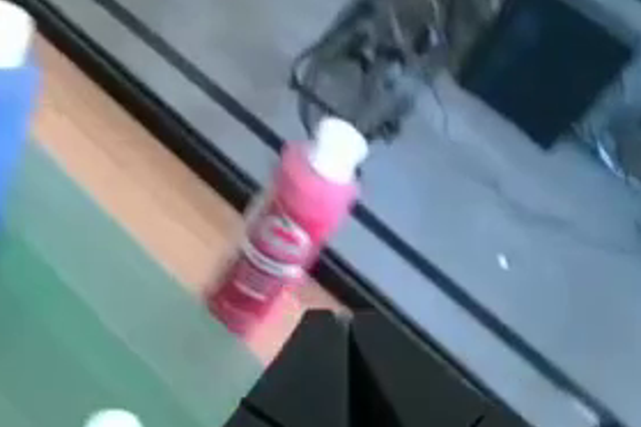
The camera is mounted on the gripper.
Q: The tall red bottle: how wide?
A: 4.8 cm.
